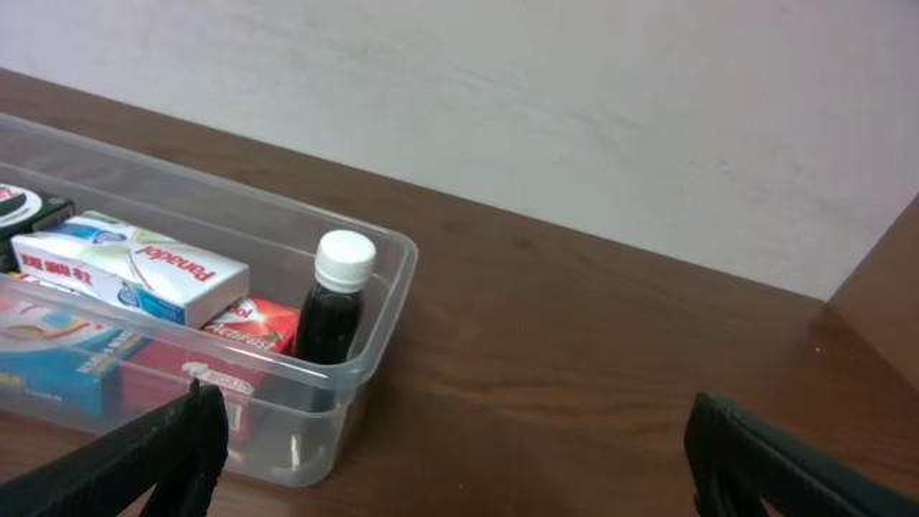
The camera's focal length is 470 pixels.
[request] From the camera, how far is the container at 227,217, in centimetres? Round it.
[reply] It's roughly 30 cm from the lens.
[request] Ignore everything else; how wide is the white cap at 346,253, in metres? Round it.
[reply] I'd estimate 0.03 m.
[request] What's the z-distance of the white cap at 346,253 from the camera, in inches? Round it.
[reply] About 9 in from the camera.
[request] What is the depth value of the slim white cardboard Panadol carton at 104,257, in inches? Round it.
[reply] Somewhere near 10 in.
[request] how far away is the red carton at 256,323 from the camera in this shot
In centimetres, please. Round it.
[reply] Maybe 28 cm.
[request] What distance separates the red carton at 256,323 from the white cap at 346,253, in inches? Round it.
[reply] Approximately 4 in.
